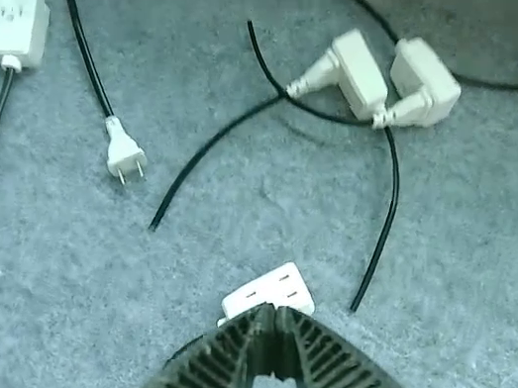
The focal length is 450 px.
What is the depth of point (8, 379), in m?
0.27
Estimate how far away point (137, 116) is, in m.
0.30
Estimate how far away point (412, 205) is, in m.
0.30
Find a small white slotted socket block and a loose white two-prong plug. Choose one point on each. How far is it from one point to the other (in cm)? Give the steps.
Small white slotted socket block: pixel (268, 285), depth ≈ 26.0 cm
Loose white two-prong plug: pixel (123, 153), depth ≈ 28.8 cm
Difference across the image ≈ 12.6 cm
Depth difference = 28.8 − 26.0 = 2.8 cm
Straight-line distance = √(difference across the image² + depth difference²) = √(12.6² + 2.8²) = 12.9 cm
